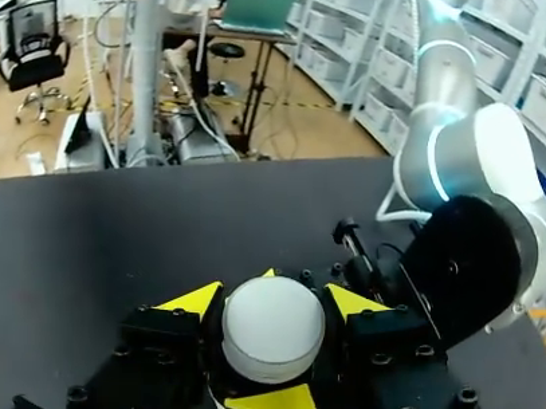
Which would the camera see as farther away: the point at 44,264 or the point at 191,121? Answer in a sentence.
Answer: The point at 191,121 is further away.
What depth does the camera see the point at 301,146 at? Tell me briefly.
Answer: 1.91 m, roughly.
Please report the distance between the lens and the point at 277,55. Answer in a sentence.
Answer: It's about 3.35 m away.
